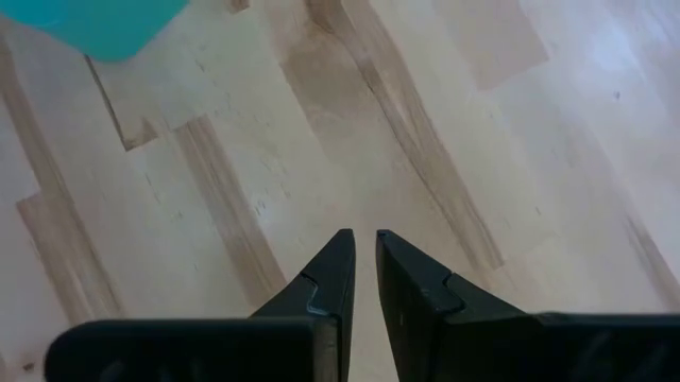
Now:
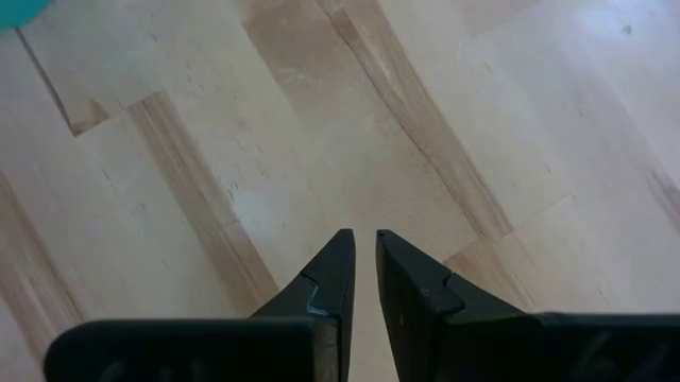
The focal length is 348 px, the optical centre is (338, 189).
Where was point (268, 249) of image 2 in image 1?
[286, 263]
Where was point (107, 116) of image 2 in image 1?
[156, 135]
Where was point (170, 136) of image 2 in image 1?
[209, 156]
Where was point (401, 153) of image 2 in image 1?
[409, 188]
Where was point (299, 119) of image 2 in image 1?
[323, 150]
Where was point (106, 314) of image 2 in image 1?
[140, 308]
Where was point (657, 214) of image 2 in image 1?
[632, 260]
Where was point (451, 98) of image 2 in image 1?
[457, 142]
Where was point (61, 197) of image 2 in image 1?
[109, 202]
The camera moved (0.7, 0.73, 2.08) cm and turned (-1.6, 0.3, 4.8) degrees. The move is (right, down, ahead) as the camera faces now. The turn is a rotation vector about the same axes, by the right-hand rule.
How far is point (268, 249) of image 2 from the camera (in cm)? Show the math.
Match in image 1: (286, 263)
Lens distortion: small
Corrected for the turn = (286, 263) rotated by (1.6, -0.3, -4.8) degrees = (290, 257)
Disparity in x = 290 - 268 = 22 px
Pixels from centre = 290 - 338 = -48 px
Depth = (focal length * move right - pixels from centre * move ahead) / disparity = (348 * 0.7 - (-48) * 2.08) / 22 = (243.6 - (-99.84)) / 22 = 343.44 / 22 = 15.6 cm
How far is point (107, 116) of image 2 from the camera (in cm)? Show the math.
Match in image 1: (156, 135)
Lens distortion: small
Corrected for the turn = (156, 135) rotated by (1.6, -0.3, -4.8) degrees = (149, 140)
Disparity in x = 149 - 107 = 42 px
Pixels from centre = 149 - 338 = -189 px
Depth = (focal length * move right - pixels from centre * move ahead) / disparity = (348 * 0.7 - (-189) * 2.08) / 42 = (243.6 - (-393.12)) / 42 = 636.72 / 42 = 15.2 cm
